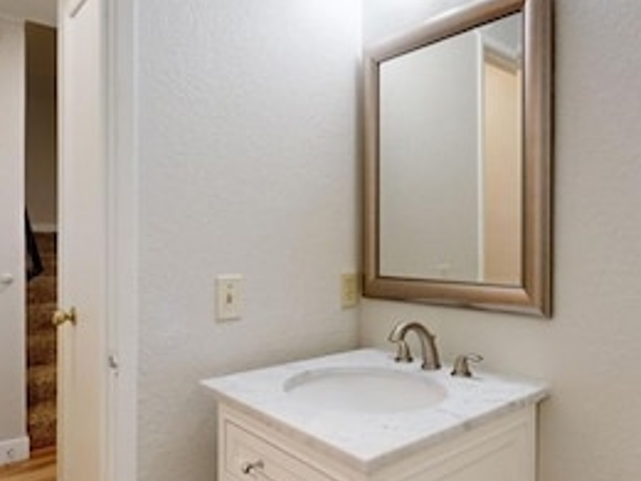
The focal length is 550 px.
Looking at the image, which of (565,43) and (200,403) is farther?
(200,403)

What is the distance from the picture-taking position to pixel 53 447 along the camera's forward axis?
10.6 ft

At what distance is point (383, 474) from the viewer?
92cm

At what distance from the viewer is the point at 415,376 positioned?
4.43 ft

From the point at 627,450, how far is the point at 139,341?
1095mm

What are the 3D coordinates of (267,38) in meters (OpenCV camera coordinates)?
(-0.12, -0.55, 1.53)

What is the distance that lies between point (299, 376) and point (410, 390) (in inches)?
11.1

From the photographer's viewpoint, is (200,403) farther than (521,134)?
Yes

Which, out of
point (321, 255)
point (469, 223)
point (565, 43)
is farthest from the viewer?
point (321, 255)

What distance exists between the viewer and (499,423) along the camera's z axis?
3.64 ft

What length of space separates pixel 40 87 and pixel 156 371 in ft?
14.8

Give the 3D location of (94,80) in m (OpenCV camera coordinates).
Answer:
(-0.66, -0.49, 1.81)

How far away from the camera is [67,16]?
2109 millimetres

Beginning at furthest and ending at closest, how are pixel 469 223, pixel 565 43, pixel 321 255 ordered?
pixel 321 255
pixel 469 223
pixel 565 43

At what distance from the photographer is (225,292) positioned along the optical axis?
1.47 metres

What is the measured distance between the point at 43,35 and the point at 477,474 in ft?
13.6

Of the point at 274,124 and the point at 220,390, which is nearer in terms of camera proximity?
the point at 220,390

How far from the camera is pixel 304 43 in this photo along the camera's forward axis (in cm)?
160

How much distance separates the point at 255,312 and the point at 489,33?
938mm

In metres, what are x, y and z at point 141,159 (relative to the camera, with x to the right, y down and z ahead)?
(-0.39, -0.19, 1.35)

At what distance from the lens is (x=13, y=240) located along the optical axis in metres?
3.05

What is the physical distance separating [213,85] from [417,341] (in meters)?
0.86

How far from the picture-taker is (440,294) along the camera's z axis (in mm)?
1422
